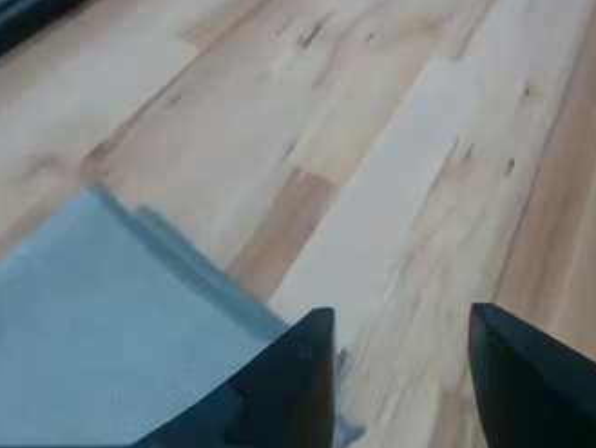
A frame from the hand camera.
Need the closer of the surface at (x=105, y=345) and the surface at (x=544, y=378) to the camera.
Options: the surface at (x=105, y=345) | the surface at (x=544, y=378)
the surface at (x=544, y=378)
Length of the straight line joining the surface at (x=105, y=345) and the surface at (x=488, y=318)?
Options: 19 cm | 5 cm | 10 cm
19 cm
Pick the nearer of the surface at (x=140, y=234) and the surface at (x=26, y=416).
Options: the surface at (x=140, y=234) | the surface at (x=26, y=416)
the surface at (x=26, y=416)
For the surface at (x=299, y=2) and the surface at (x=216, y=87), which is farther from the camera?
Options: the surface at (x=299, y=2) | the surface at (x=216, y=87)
the surface at (x=299, y=2)
